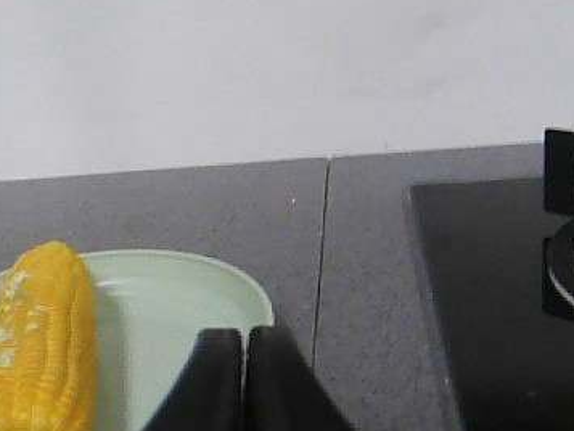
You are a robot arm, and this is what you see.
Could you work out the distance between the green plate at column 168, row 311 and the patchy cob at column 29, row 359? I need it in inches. 3.4 in
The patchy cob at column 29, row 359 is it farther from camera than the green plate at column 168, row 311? No
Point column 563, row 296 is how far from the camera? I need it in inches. 14.6 in
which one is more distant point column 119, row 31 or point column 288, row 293 Point column 119, row 31
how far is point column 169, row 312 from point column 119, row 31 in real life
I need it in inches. 13.3 in
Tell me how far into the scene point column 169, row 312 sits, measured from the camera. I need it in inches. 15.0 in
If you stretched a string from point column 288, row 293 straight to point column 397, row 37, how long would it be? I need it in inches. 11.3 in
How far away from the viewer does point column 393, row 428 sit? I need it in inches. 11.7 in
